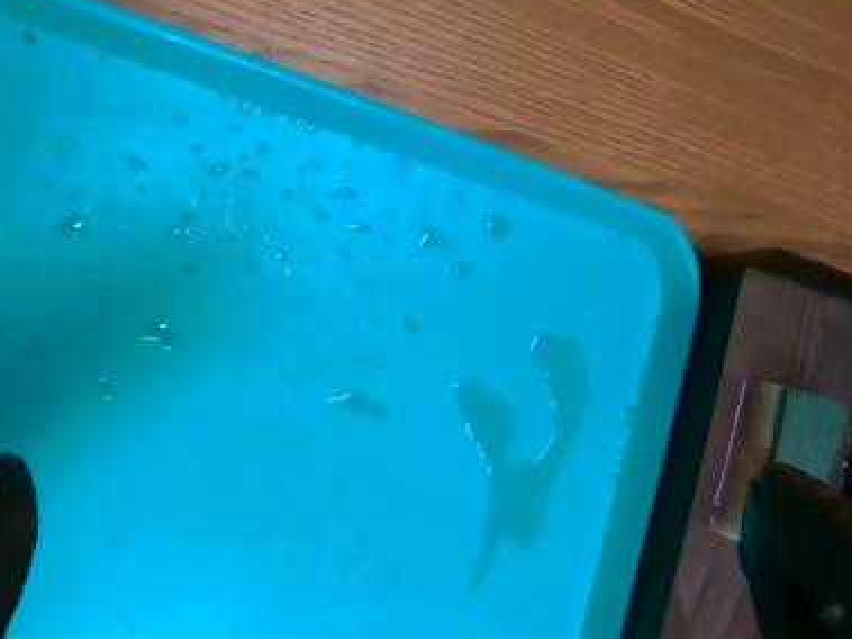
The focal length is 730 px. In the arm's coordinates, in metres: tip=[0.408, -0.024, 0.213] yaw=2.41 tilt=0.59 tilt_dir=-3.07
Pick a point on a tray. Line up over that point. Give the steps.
Tray: pixel (104, 255)
Where the gripper would land: (159, 298)
Error right in the picture ≈ -0.020 m
Error up in the picture ≈ 0.017 m
Picture right, in the arm's axes = (cos(yaw), sin(yaw)) = (cos(2.41), sin(2.41)) = (-0.744, 0.668)
Picture up, in the arm's axes = (-sin(yaw), cos(yaw)) = (-0.668, -0.744)
Move = error right × picture right + error up × picture up = -0.020 × (-0.744, 0.668) + 0.017 × (-0.668, -0.744) = (0.004, -0.026) m
Goal = tip + move = (0.408, -0.024) + (0.004, -0.026) = (0.412, -0.050) m
Length of the move = √(0.004² + (-0.026)²) = 0.026 m
Lined up to begin with (within 0.02 m)? 0.026 ≥ 0.02, so no
